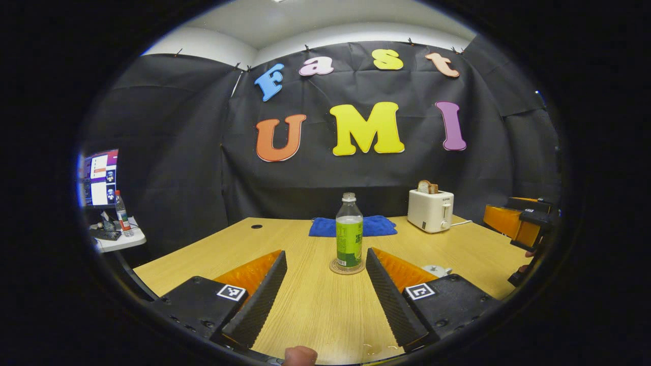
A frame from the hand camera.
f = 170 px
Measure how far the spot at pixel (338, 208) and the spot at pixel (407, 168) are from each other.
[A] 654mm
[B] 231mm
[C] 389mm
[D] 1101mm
[C] 389mm
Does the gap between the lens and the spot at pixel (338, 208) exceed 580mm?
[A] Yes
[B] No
[A] Yes
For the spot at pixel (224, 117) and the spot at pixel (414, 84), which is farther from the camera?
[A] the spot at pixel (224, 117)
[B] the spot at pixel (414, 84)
[A] the spot at pixel (224, 117)
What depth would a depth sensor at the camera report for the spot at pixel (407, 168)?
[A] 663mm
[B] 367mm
[A] 663mm
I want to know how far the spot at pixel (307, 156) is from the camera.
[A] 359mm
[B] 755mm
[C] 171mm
[B] 755mm
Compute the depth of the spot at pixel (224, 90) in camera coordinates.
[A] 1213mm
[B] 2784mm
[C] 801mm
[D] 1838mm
[C] 801mm
